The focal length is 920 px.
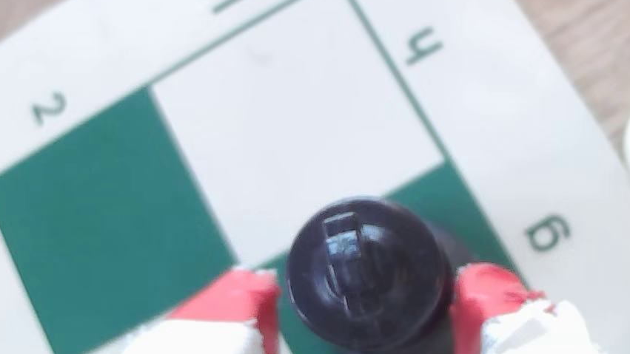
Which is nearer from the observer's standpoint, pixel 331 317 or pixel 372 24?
pixel 331 317

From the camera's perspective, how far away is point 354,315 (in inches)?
4.50

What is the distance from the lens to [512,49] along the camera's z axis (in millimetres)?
146

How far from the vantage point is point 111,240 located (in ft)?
0.494

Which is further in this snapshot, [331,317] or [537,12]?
[537,12]

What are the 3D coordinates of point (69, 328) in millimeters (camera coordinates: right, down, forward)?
(-42, 26, 148)

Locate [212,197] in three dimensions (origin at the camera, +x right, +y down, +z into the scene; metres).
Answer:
(-0.017, 0.003, 0.149)

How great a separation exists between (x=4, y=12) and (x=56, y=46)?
0.016 metres

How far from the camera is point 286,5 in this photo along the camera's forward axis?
15.5cm

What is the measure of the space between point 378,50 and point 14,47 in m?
0.069

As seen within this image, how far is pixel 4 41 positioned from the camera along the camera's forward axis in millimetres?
163

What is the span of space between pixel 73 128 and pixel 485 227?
2.86 inches

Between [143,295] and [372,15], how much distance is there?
60 mm

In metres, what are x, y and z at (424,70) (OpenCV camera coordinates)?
(0.018, -0.017, 0.148)

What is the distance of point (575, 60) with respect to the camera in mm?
145

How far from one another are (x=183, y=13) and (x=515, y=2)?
57mm

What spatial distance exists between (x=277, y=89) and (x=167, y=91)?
1.9cm

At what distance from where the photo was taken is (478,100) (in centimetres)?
14.5

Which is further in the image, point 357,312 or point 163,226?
point 163,226

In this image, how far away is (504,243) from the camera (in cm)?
13.9

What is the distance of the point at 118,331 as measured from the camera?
14.7 cm
